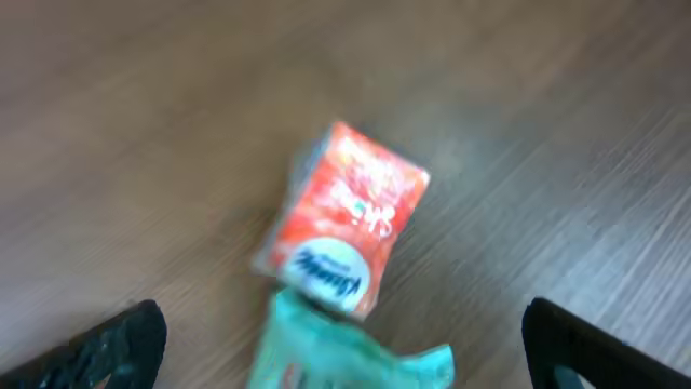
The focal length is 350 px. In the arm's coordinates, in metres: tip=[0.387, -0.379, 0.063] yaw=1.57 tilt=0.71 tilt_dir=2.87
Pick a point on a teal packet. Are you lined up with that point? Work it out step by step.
Teal packet: at (346, 351)
Where the gripper would land if lowered vertically: (316, 303)
Error right in the picture ≈ 0.011 m
Error up in the picture ≈ -0.018 m
Picture right, in the arm's axes = (cos(yaw), sin(yaw)) = (cos(1.57), sin(1.57)) = (0.001, 1.000)
Picture up, in the arm's axes = (-sin(yaw), cos(yaw)) = (-1.000, 0.001)
Move = error right × picture right + error up × picture up = 0.011 × (0.001, 1.000) + (-0.018) × (-1.000, 0.001) = (0.018, 0.011) m
Goal = tip + move = (0.387, -0.379) + (0.018, 0.011) = (0.405, -0.368) m
Length of the move = √(0.018² + 0.011²) = 0.021 m
Lined up (within 0.02 m)? 0.021 ≥ 0.02, so no
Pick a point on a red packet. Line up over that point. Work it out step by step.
Red packet: at (346, 220)
Where the gripper would land if lowered vertically: (316, 303)
Error right in the picture ≈ 0.010 m
Error up in the picture ≈ 0.033 m
Picture right, in the arm's axes = (cos(yaw), sin(yaw)) = (cos(1.57), sin(1.57)) = (0.001, 1.000)
Picture up, in the arm's axes = (-sin(yaw), cos(yaw)) = (-1.000, 0.001)
Move = error right × picture right + error up × picture up = 0.010 × (0.001, 1.000) + 0.033 × (-1.000, 0.001) = (-0.033, 0.010) m
Goal = tip + move = (0.387, -0.379) + (-0.033, 0.010) = (0.354, -0.369) m
Length of the move = √((-0.033)² + 0.010²) = 0.034 m
Lined up before moving (within 0.02 m)? 0.034 ≥ 0.02, so no
